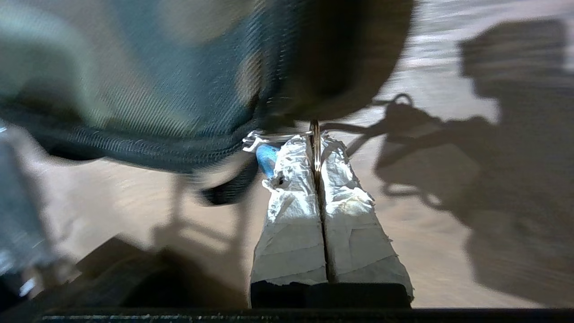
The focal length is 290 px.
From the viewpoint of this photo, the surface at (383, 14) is 9 inches away.
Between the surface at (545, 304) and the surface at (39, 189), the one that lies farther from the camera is the surface at (39, 189).
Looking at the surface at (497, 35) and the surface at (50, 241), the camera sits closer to the surface at (497, 35).
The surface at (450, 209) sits 10 inches from the camera.
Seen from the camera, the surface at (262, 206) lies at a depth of 13 inches.
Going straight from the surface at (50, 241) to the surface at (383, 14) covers 28 inches.
